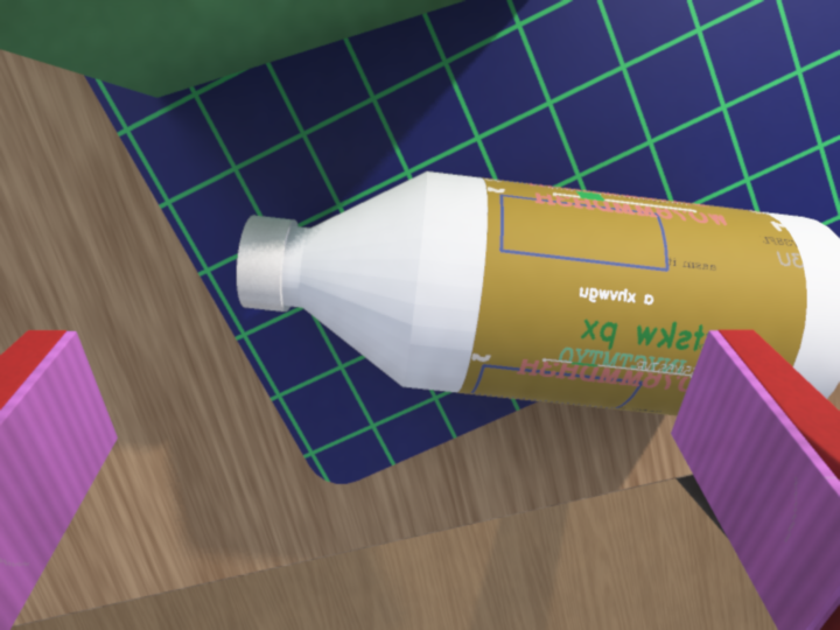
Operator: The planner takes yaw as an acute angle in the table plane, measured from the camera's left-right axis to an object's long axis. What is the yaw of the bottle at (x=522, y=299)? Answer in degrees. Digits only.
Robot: 7
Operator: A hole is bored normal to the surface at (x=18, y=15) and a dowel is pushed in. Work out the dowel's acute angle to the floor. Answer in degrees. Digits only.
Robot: 0
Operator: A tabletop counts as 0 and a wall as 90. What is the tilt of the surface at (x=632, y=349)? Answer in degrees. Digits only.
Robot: 10
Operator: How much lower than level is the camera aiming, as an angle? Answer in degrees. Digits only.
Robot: 76
